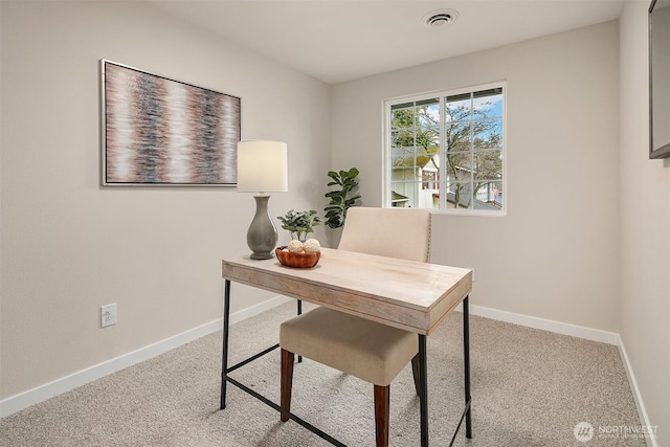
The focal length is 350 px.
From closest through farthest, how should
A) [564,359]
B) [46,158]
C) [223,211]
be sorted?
[46,158], [564,359], [223,211]

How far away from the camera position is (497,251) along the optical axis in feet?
9.85

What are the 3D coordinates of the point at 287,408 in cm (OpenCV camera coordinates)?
(-23, 89, 167)

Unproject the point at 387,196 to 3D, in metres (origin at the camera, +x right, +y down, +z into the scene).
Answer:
(0.56, -0.29, 3.66)

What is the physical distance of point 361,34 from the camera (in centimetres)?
268

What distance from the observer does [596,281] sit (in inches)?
103

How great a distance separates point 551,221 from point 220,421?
2686mm

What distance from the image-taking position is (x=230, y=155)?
9.19 ft

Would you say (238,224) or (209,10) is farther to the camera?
(238,224)

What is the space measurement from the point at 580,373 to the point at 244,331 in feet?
7.55

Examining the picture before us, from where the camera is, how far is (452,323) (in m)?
2.91

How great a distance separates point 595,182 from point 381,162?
1810 mm

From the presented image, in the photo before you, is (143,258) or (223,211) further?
(223,211)

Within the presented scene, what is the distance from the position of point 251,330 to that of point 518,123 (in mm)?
2745

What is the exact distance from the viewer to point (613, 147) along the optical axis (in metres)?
2.48

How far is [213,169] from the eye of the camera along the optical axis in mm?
2684

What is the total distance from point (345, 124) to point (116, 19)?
2.26m

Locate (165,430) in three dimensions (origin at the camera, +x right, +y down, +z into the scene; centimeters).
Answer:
(-79, 97, 162)

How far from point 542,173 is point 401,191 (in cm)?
128

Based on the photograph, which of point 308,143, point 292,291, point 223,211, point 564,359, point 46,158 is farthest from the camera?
point 308,143

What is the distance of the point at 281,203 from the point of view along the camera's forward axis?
3344mm

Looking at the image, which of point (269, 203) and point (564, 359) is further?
point (269, 203)

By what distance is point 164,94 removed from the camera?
234 centimetres
